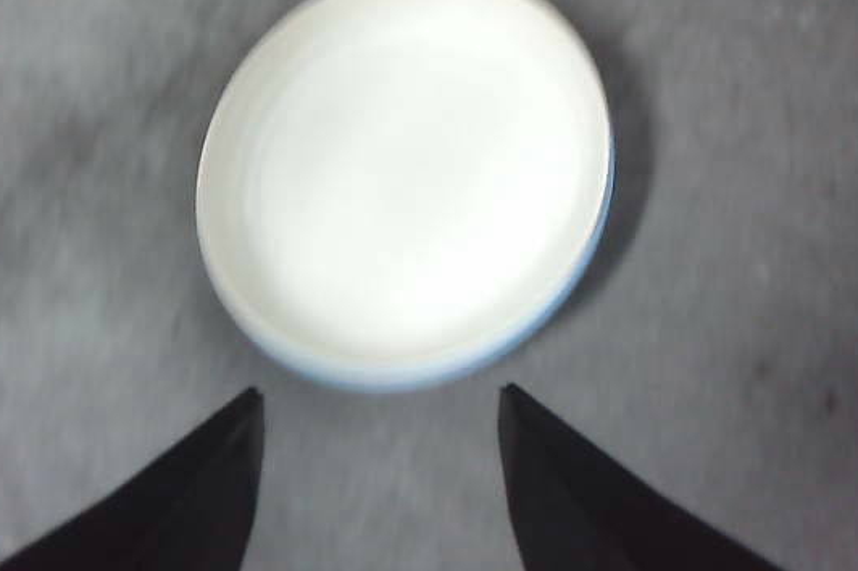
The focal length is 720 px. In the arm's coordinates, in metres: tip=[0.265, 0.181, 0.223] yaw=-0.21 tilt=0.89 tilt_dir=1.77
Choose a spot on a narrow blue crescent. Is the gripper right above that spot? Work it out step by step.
Narrow blue crescent: at (594, 241)
Going straight down, the gripper lands at: (594, 504)
Error right in the image ≈ 0.016 m
Error up in the image ≈ 0.096 m
Image right, in the arm's axes = (cos(yaw), sin(yaw)) = (cos(-0.21), sin(-0.21)) = (0.978, -0.208)
Image up, in the arm's axes = (-sin(yaw), cos(yaw)) = (0.208, 0.978)
Move = error right × image right + error up × image up = 0.016 × (0.978, -0.208) + 0.096 × (0.208, 0.978) = (0.036, 0.091) m
Goal = tip + move = (0.265, 0.181) + (0.036, 0.091) = (0.301, 0.272) m
Distance to move = √(0.036² + 0.091²) = 0.098 m
Lined up (within 0.02 m)? 0.098 ≥ 0.02, so no
